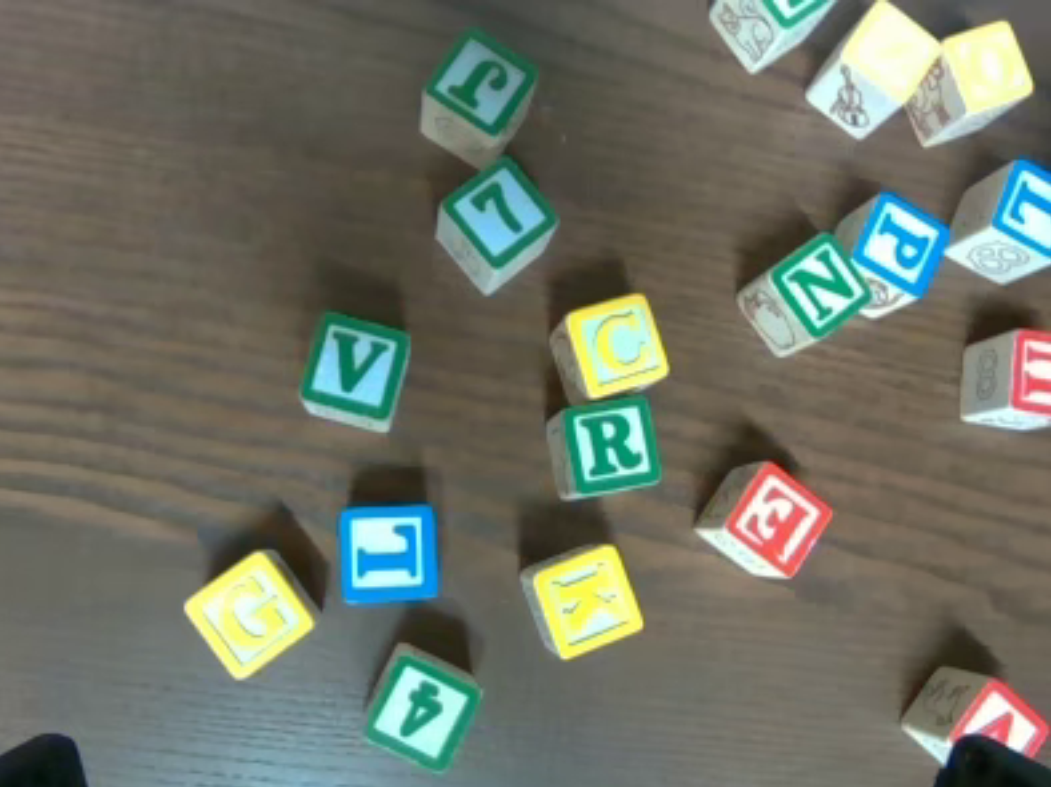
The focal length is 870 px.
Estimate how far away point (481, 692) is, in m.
0.28
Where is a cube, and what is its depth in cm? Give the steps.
Location: (249, 609)
Endpoints: (210, 644), (294, 582)
Size in pixels = √((294 − 210)² + (644 − 582)²) = 104 px
Actual size ≈ 3.2 cm
Depth = focal length × actual size / size in pixels = 870 × 3.2 / 104 = 26.8 cm
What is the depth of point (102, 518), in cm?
29.6
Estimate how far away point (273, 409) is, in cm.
30.5
